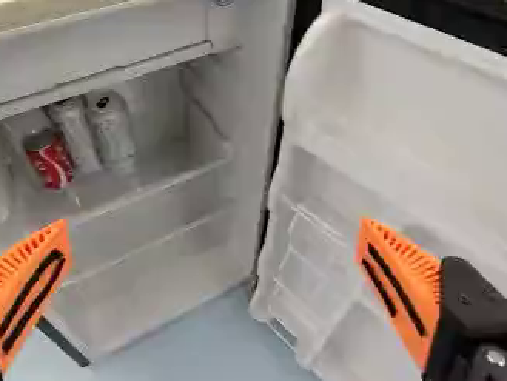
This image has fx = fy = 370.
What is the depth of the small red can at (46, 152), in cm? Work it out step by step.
True span: about 10.3 cm
Endpoints: (38, 132), (61, 188)
Span in the image = sqrt((61 - 38)^2 + (188 - 132)^2) = 61 px
Depth = focal length * true span / span in the image = 370 * 10.3 / 61 = 62.5 cm
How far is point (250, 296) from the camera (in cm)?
91.9
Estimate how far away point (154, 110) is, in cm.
86.3
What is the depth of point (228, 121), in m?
0.69
